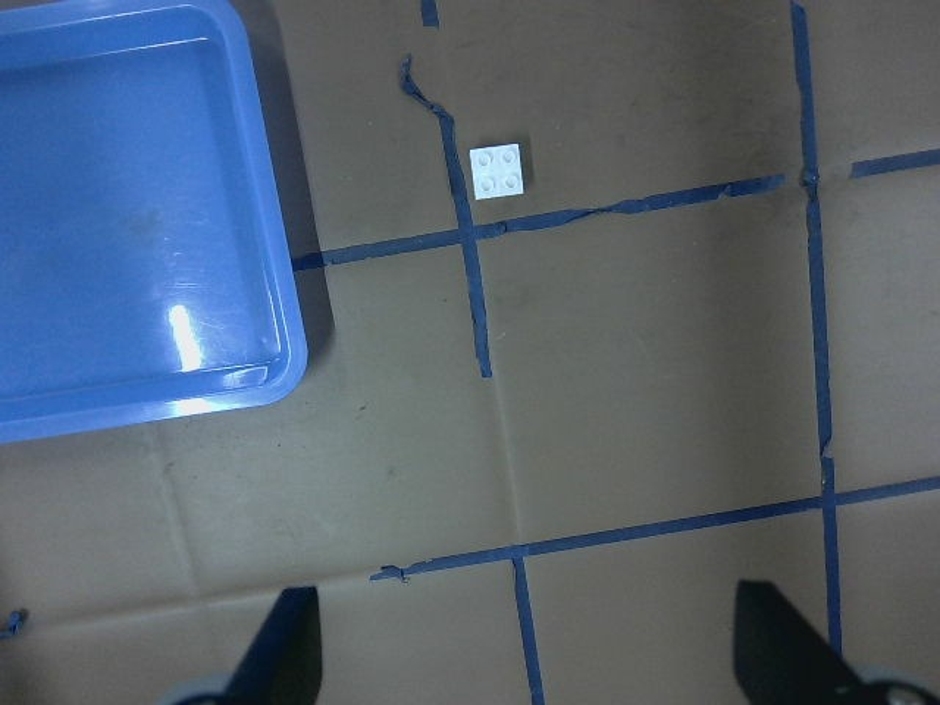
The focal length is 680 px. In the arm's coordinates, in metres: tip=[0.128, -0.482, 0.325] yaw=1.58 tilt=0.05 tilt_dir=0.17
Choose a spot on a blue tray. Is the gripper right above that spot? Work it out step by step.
Blue tray: at (149, 294)
Where the gripper would land: (487, 368)
Gap right in the picture ~ -0.233 m
Gap up in the picture ~ 0.058 m
Picture right, in the arm's axes = (cos(yaw), sin(yaw)) = (cos(1.58), sin(1.58)) = (-0.009, 1.000)
Picture up, in the arm's axes = (-sin(yaw), cos(yaw)) = (-1.000, -0.009)
Move = gap right * picture right + gap up * picture up = -0.233 * (-0.009, 1.000) + 0.058 * (-1.000, -0.009) = (-0.056, -0.234) m
Target = tip + move = (0.128, -0.482) + (-0.056, -0.234) = (0.072, -0.716) m
Length of the move = sqrt((-0.056)**2 + (-0.234)**2) = 0.241 m
Lined up (within 0.02 m)? 0.241 >= 0.02, so no
